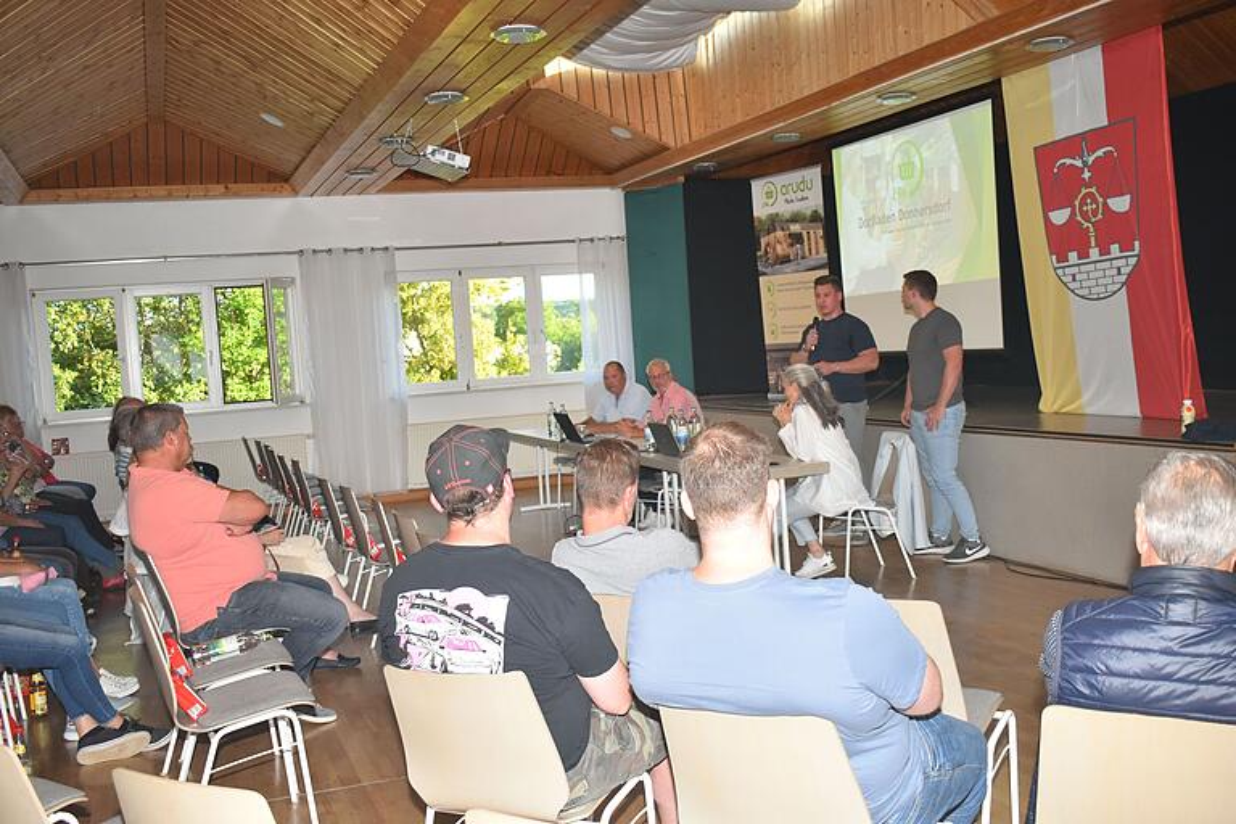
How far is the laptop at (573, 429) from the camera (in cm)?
846.1
